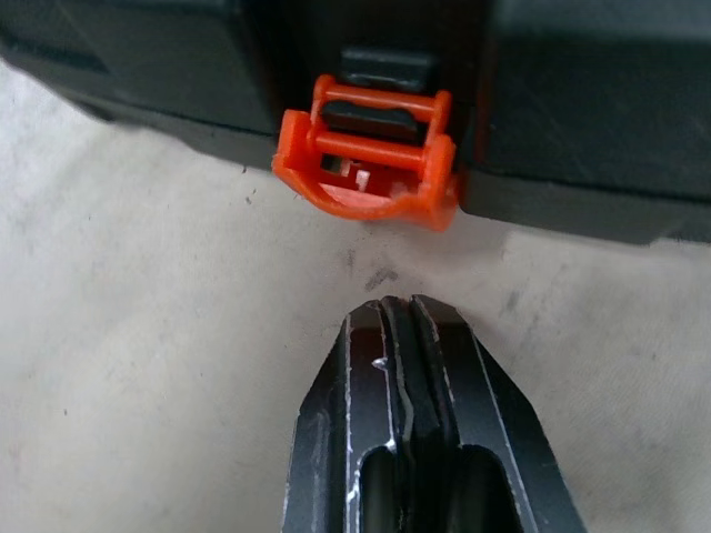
Relative to the camera, the orange latch at [372, 167] sits at a depth of 7.9 cm.
The point at [360, 81] has a depth from the camera of 7.2 cm.
The distance between the lens and the point at [116, 251] is 12.3 cm.
From where the picture was taken, the point at [110, 481] is about 10.2 cm away.
In camera coordinates, the point at [282, 305] has a depth of 10.5 cm.
From the viewpoint of this photo, the point at [131, 292] is 11.8 cm away.
